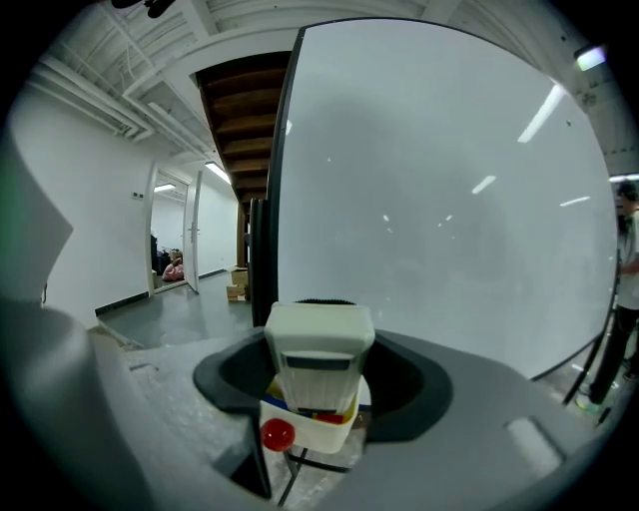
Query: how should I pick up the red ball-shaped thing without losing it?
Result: grip gently around its middle, lift slowly
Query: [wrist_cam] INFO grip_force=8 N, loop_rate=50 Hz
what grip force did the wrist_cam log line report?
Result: The log reported a grip force of 8 N.
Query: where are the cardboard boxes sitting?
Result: on the floor by the stairs
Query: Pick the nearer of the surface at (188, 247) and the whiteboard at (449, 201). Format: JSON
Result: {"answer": "whiteboard at (449, 201)"}
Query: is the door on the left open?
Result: Yes, it's standing open.
